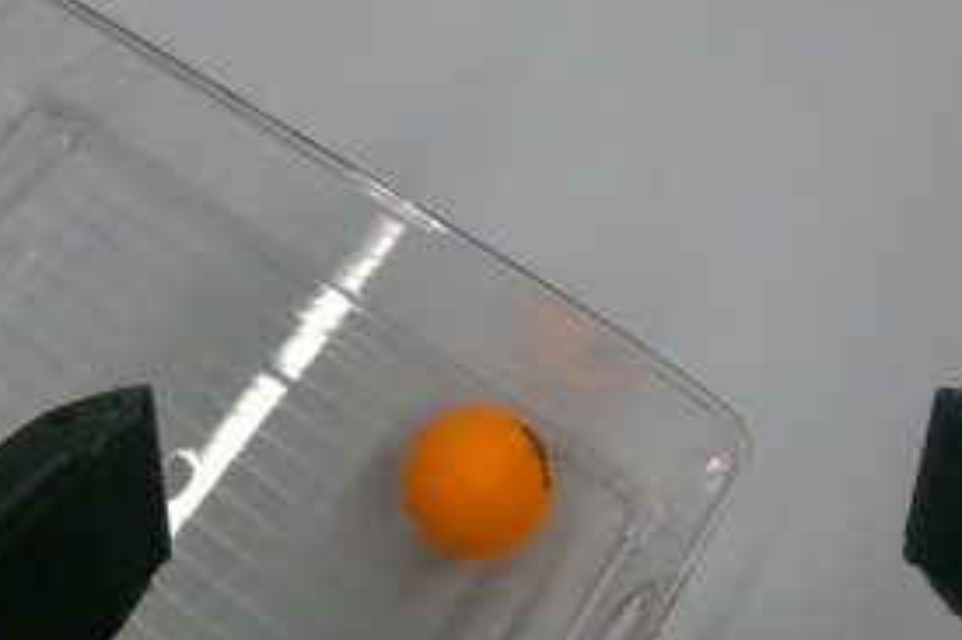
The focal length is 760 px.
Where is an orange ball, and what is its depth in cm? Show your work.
Pixel: (477, 473)
Edge pixels: (421, 428), (527, 534)
Span in the image = √((527 − 421)² + (534 − 428)²) = 150 px
Real span ≈ 3.9 cm
Distance = focal length × real span ÷ span in the image = 760 × 3.9 ÷ 150 = 19.8 cm
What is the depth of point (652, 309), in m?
0.252
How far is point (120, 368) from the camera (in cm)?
24.1
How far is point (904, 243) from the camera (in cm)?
26.0
